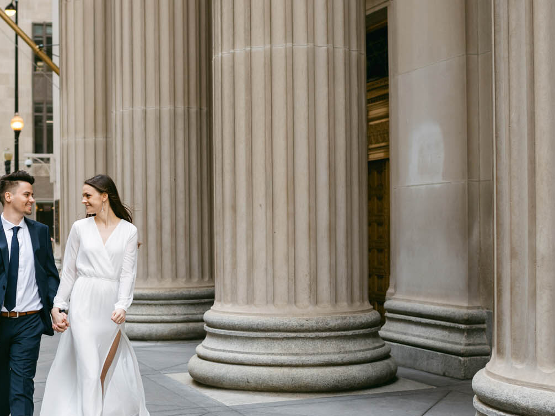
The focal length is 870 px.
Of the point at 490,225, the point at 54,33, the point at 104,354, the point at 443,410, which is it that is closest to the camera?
the point at 104,354

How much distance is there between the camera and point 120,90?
13043 mm

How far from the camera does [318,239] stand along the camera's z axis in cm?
877

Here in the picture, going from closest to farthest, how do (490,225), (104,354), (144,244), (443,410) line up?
(104,354) < (443,410) < (490,225) < (144,244)

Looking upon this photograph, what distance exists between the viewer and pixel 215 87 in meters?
9.43

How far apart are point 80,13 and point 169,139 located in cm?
389

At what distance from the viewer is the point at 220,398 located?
8.36 metres

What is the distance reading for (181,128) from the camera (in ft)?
42.2

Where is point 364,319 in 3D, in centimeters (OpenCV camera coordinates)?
(88, 114, 890)

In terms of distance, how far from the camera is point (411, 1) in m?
11.0

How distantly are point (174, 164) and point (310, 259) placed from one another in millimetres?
4604

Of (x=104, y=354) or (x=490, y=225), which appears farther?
(x=490, y=225)

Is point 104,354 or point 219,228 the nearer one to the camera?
point 104,354

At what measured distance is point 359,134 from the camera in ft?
30.3

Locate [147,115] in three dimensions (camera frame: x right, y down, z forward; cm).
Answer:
(-193, -138, 1282)

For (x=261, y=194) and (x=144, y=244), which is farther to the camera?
(x=144, y=244)

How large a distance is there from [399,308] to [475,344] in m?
1.30

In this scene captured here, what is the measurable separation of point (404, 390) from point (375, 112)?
544 centimetres

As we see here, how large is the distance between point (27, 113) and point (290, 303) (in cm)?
4687

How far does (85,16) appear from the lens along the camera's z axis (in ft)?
49.7

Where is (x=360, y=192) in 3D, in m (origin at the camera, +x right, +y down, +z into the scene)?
(0.85, -0.16, 9.17)

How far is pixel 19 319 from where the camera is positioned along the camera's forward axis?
5.77m

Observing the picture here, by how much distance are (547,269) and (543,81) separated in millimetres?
995
